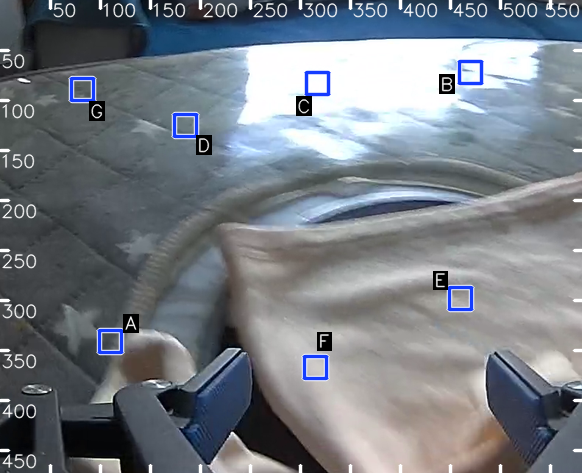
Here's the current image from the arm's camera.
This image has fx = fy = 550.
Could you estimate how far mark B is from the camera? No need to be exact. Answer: Roughly 46 centimetres
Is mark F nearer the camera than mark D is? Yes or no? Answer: Yes
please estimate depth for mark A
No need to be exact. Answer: Roughly 25 centimetres
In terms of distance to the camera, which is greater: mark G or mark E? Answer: Mark G
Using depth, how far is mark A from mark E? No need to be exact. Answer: Roughly 18 centimetres
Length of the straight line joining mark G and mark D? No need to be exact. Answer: Roughly 12 centimetres
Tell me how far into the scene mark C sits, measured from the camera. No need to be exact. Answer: Roughly 43 centimetres
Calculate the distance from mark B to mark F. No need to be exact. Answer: Roughly 33 centimetres
